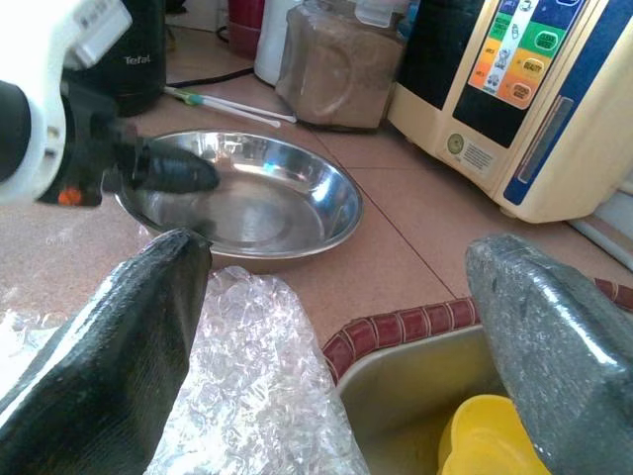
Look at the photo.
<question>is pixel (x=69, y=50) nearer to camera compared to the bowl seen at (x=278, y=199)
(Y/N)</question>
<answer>Y</answer>
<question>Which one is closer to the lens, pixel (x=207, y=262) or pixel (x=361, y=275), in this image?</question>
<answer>pixel (x=207, y=262)</answer>
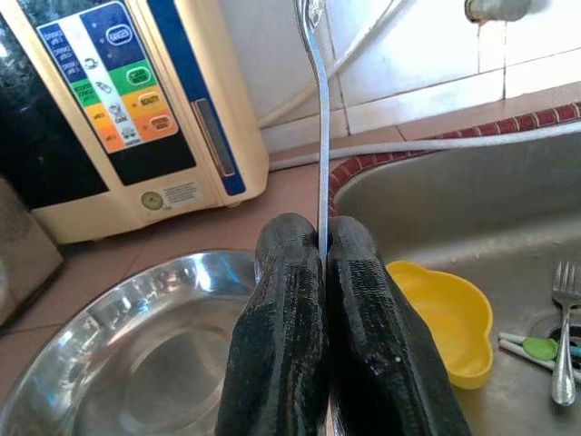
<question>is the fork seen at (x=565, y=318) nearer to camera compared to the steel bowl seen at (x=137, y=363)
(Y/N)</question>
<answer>N</answer>
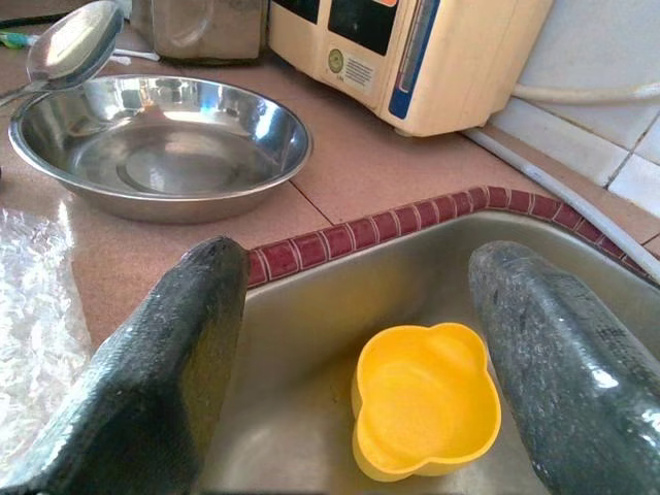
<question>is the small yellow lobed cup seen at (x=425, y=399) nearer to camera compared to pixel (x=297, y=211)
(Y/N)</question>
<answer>N</answer>
